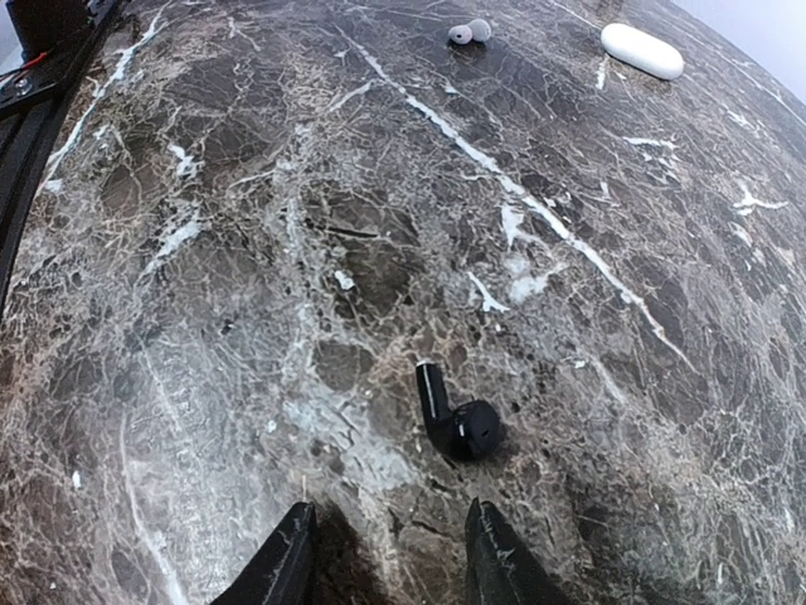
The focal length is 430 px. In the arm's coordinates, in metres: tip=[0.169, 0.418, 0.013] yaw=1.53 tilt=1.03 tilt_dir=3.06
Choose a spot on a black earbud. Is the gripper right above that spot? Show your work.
Black earbud: at (469, 431)
Where the gripper would land: (390, 524)
Gap right in the image ≈ 0.018 m
Gap up in the image ≈ 0.021 m
Image right, in the arm's axes = (cos(yaw), sin(yaw)) = (cos(1.53), sin(1.53)) = (0.041, 0.999)
Image up, in the arm's axes = (-sin(yaw), cos(yaw)) = (-0.999, 0.041)
Move = gap right * image right + gap up * image up = 0.018 * (0.041, 0.999) + 0.021 * (-0.999, 0.041) = (-0.020, 0.019) m
New position = tip + move = (0.169, 0.418) + (-0.020, 0.019) = (0.149, 0.437) m
Distance to move = sqrt((-0.020)^2 + 0.019^2) = 0.028 m
Lined up (within 0.02 m)? 0.028 >= 0.02, so no
